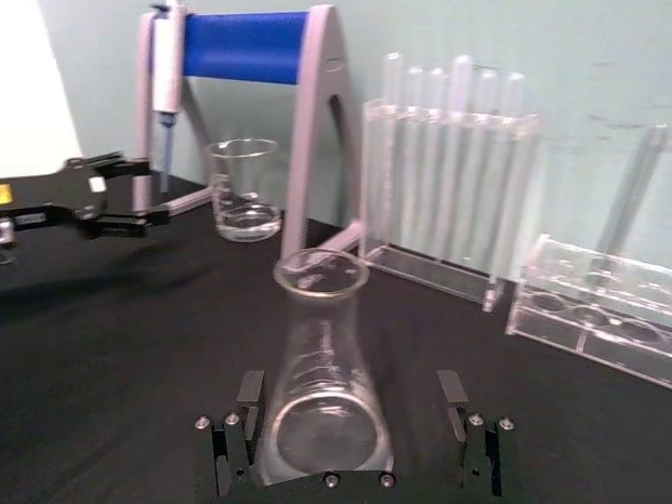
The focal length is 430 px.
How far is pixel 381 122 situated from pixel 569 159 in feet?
0.594

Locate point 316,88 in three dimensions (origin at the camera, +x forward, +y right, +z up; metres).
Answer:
(0.401, -0.018, 0.155)

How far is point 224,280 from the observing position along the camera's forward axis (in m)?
0.475

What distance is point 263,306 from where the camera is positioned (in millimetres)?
435

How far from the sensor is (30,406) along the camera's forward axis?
1.053 ft

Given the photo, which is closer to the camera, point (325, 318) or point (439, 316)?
point (325, 318)

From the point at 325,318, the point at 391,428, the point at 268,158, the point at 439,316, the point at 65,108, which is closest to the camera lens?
the point at 325,318

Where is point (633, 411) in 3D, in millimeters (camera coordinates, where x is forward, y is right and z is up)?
(319, 223, -120)

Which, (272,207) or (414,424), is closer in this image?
(414,424)

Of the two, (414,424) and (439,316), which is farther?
(439,316)

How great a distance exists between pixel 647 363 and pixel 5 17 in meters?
1.156

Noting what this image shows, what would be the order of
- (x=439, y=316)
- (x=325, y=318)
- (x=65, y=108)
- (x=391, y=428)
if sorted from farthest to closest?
(x=65, y=108)
(x=439, y=316)
(x=391, y=428)
(x=325, y=318)

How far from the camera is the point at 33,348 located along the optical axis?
37.8cm

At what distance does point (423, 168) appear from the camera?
0.477 m

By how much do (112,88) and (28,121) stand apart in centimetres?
25.2

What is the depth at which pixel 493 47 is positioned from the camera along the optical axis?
39.2 centimetres

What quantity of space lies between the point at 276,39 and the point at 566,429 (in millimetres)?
425

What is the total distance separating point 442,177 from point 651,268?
8.34 inches

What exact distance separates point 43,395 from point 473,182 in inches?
17.17

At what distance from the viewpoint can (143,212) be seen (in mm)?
377

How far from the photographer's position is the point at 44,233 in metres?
0.572

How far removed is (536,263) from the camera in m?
0.403

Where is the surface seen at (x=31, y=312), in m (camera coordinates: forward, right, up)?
(0.427, -0.310, -0.061)
